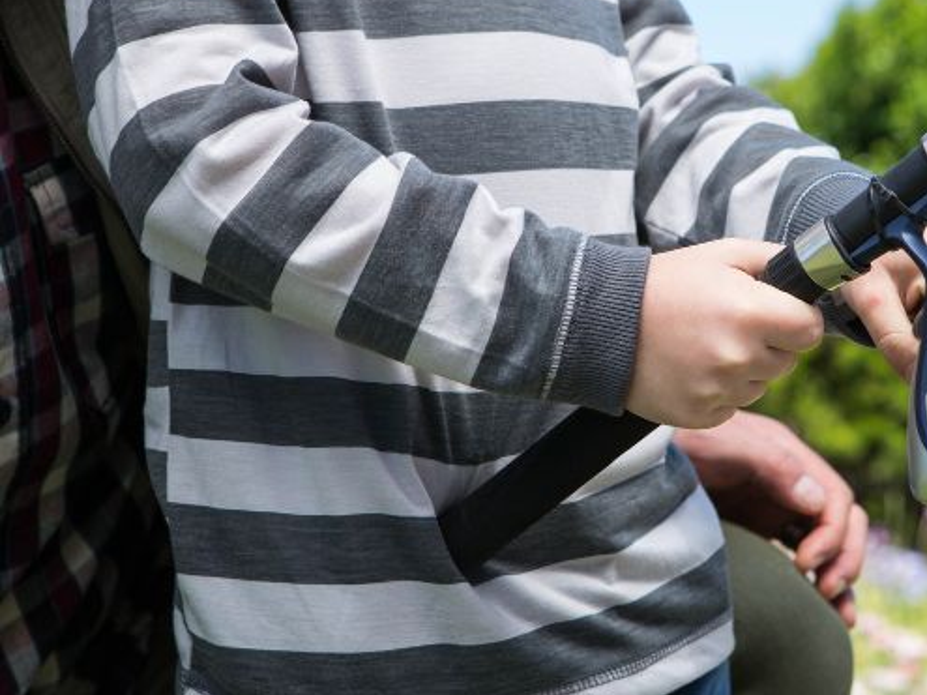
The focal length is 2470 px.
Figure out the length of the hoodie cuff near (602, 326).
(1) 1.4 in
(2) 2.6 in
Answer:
(2)
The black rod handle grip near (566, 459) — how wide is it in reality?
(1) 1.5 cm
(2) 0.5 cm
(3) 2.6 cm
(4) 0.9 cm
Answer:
(3)
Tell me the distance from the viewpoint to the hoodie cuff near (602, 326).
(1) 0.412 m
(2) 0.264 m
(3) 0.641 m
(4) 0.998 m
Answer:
(4)
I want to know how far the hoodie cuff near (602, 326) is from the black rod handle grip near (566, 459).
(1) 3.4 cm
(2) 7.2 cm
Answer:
(2)
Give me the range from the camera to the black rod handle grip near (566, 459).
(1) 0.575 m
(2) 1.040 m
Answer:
(2)
